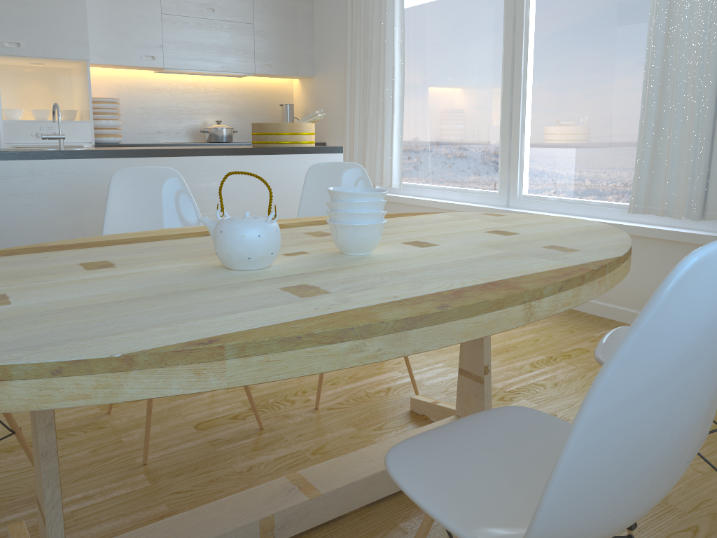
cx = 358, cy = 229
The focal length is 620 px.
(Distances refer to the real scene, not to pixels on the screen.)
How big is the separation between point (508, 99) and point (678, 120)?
1.22 m

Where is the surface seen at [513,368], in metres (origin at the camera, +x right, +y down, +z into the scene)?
(0.68, 0.61, 2.73)

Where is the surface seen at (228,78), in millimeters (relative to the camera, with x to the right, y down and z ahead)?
(-1192, -1393, 5689)

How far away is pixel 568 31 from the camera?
3.62 metres

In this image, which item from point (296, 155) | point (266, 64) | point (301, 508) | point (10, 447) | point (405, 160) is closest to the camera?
point (301, 508)

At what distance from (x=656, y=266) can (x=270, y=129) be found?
2.21 metres

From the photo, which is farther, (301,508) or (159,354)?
(301,508)

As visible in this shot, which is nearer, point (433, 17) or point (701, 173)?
point (701, 173)

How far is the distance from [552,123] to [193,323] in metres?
3.26

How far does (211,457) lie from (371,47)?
3661 millimetres

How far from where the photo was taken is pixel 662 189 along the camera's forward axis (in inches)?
120

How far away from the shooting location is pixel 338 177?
8.97 ft

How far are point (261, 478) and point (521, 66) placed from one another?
3.00 metres

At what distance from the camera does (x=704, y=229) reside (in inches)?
121

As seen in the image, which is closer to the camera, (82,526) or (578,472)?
(578,472)

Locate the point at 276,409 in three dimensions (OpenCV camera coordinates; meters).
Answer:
(-0.31, 0.67, 2.32)

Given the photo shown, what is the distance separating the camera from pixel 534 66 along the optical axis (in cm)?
385

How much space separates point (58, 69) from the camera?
4862mm

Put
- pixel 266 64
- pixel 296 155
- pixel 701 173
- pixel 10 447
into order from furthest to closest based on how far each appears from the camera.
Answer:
pixel 266 64
pixel 296 155
pixel 701 173
pixel 10 447

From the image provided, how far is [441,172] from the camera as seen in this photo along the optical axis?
461 cm

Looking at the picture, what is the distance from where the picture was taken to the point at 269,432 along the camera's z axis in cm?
214

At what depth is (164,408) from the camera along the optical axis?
2.33 metres

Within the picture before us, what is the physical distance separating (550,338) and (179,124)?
12.4 feet
